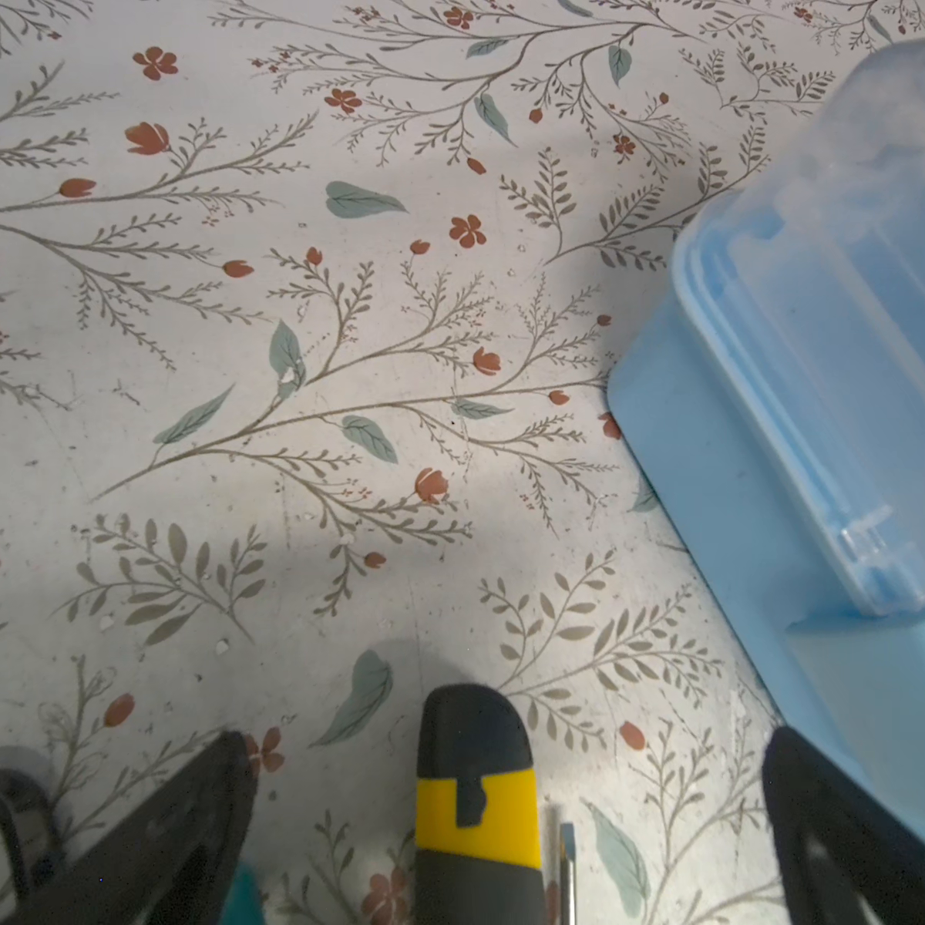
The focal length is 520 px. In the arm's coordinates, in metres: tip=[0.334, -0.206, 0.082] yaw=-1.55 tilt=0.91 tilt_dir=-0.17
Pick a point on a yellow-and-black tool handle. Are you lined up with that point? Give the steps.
Yellow-and-black tool handle: at (476, 775)
Spot straight below the gripper: (463, 747)
Gap right in the picture: about 0.004 m
Gap up in the picture: about -0.007 m
Picture right, in the arm's axes = (cos(yaw), sin(yaw)) = (cos(-1.55), sin(-1.55)) = (0.021, -1.000)
Picture up, in the arm's axes = (-sin(yaw), cos(yaw)) = (1.000, 0.021)
Move = gap right * picture right + gap up * picture up = 0.004 * (0.021, -1.000) + (-0.007) * (1.000, 0.021) = (-0.007, -0.004) m
Target = tip + move = (0.334, -0.206) + (-0.007, -0.004) = (0.327, -0.210) m
Distance to move = sqrt((-0.007)^2 + (-0.004)^2) = 0.008 m
Lined up (within 0.02 m)? 0.008 < 0.02, so yes
